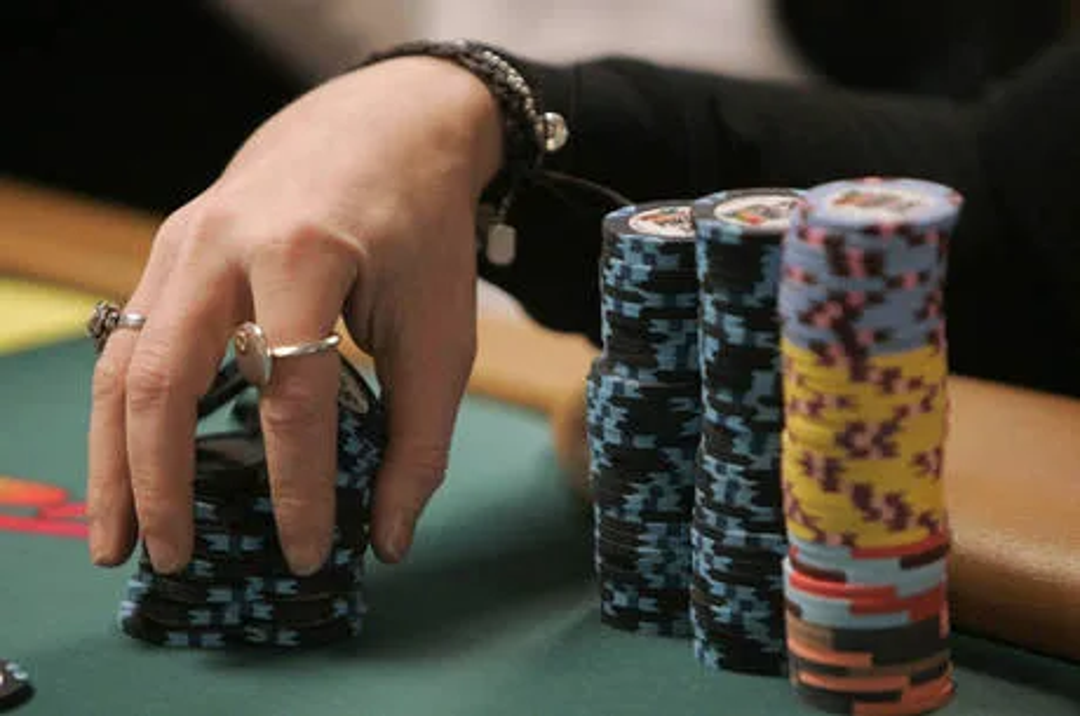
The physical length of the silver ring located at x=266, y=353 comes to roughly 3 centimetres.
The physical length of the yellow poker chip located at x=869, y=435 comes to roughly 4 centimetres.
The physical length of the blue poker chip located at x=881, y=205 comes to roughly 4 centimetres.
The Euclidean distance from the yellow poker chip located at x=869, y=435 to the silver ring located at x=266, y=353 measures 17 centimetres.
From where the picture was taken, the blue poker chip located at x=881, y=205 is about 70 centimetres away.
